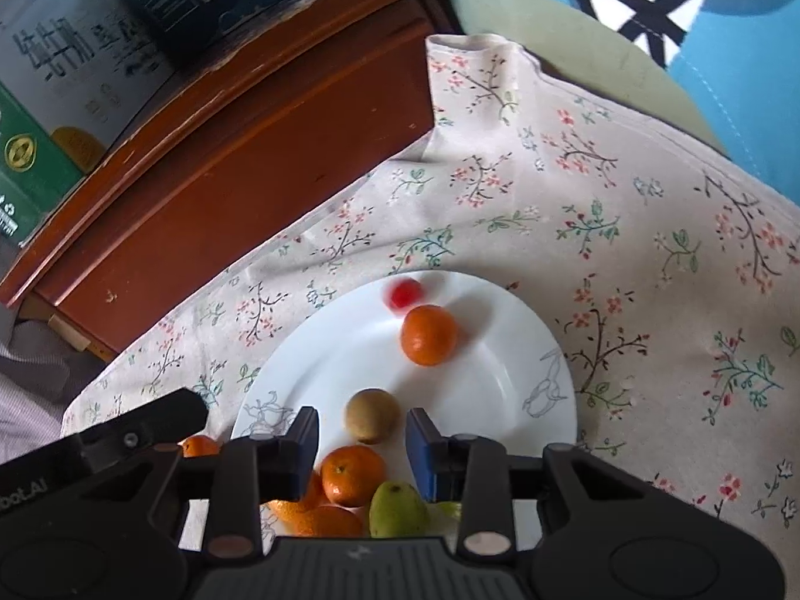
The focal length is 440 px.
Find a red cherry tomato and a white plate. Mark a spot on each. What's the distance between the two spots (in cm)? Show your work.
Red cherry tomato: pixel (404, 292), depth ~ 26.3 cm
White plate: pixel (505, 387), depth ~ 20.6 cm
Offset in the image plane ~ 6.7 cm
Depth offset = 26.3 - 20.6 = 5.7 cm
Distance = sqrt(offset in the image plane**2 + depth offset**2) = sqrt(6.7**2 + 5.7**2) = 8.8 cm
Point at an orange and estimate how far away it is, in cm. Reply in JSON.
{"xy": [352, 473], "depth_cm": 19.9}
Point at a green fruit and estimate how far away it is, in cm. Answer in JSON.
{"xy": [398, 509], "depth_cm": 17.6}
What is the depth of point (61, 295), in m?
0.355
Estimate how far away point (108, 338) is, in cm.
40.6
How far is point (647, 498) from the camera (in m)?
0.060
